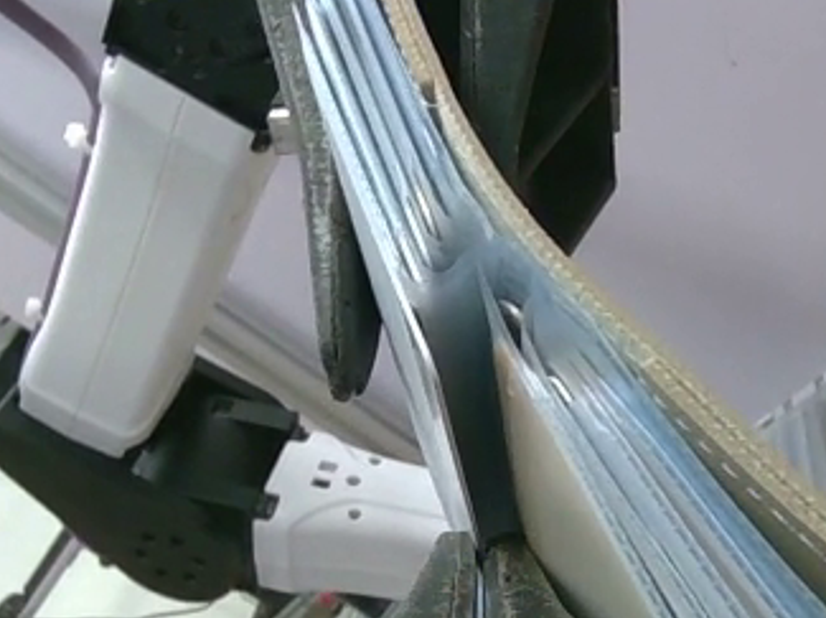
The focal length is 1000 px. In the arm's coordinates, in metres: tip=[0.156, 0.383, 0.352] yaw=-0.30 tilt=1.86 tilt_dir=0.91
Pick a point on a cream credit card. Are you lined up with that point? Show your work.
Cream credit card: at (573, 502)
Going straight down, the gripper lands: below the picture
Offset right in the picture ~ 0.024 m
Offset up in the picture ~ -0.023 m (measured in the arm's xy plane; from this camera angle, the point appears above the landing spot)
Picture right, in the arm's axes = (cos(yaw), sin(yaw)) = (cos(-0.30), sin(-0.30)) = (0.955, -0.296)
Picture up, in the arm's axes = (-sin(yaw), cos(yaw)) = (0.296, 0.955)
Move = offset right * picture right + offset up * picture up = 0.024 * (0.955, -0.296) + (-0.023) * (0.296, 0.955) = (0.016, -0.029) m
Target = tip + move = (0.156, 0.383) + (0.016, -0.029) = (0.172, 0.354) m
Distance to move = sqrt(0.016**2 + (-0.029)**2) = 0.033 m
Lined up (within 0.02 m)? 0.033 >= 0.02, so no
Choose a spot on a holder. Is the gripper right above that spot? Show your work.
Holder: at (778, 502)
Going straight down, the gripper lands: below the picture
Offset right in the picture ~ 0.042 m
Offset up in the picture ~ -0.033 m (measured in the arm's xy plane; from this camera angle, the point appears above the landing spot)
Picture right, in the arm's axes = (cos(yaw), sin(yaw)) = (cos(-0.30), sin(-0.30)) = (0.955, -0.296)
Picture up, in the arm's axes = (-sin(yaw), cos(yaw)) = (0.296, 0.955)
Move = offset right * picture right + offset up * picture up = 0.042 * (0.955, -0.296) + (-0.033) * (0.296, 0.955) = (0.030, -0.044) m
Target = tip + move = (0.156, 0.383) + (0.030, -0.044) = (0.186, 0.339) m
Distance to move = sqrt(0.030**2 + (-0.044)**2) = 0.053 m
Lined up (within 0.02 m)? 0.053 >= 0.02, so no
